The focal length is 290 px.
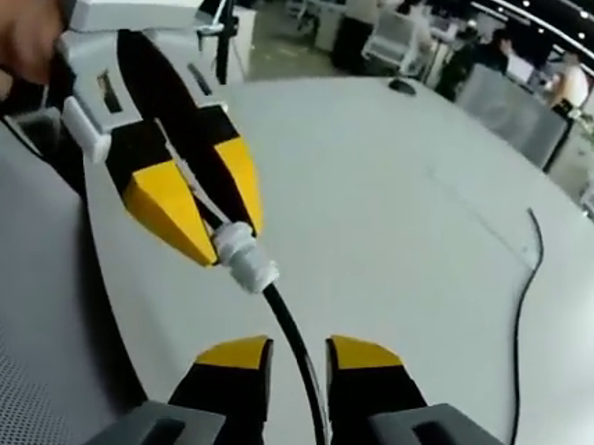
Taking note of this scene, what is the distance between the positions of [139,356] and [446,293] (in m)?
0.366

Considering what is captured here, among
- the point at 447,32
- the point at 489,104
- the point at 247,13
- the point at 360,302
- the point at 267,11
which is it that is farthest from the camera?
the point at 267,11

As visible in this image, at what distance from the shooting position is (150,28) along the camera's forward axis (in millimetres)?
119

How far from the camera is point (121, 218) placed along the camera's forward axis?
0.324 metres

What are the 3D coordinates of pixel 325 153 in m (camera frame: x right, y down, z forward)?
(0.051, -0.123, 0.513)

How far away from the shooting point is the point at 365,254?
1.215 ft

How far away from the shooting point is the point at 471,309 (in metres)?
0.337

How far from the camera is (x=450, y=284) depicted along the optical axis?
0.361 m

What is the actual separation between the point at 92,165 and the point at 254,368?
440 millimetres

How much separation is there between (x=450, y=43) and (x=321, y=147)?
3837 mm

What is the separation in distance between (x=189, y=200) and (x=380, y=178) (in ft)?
1.433

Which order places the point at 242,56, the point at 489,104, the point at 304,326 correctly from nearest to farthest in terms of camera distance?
the point at 304,326 < the point at 489,104 < the point at 242,56

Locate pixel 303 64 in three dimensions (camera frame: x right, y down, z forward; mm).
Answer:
(84, -1858, 3106)

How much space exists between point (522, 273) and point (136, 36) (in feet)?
1.964

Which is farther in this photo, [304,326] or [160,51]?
[304,326]

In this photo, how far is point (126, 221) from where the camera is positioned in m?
0.323

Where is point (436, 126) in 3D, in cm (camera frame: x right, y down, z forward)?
(40.2, -26.6, 74.1)

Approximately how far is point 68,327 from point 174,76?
25.6 centimetres

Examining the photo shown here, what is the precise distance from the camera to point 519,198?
1.915ft

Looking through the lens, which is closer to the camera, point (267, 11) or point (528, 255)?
point (528, 255)

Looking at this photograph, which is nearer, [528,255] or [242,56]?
[528,255]

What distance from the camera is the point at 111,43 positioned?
3.96 inches

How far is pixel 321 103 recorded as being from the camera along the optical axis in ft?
2.176
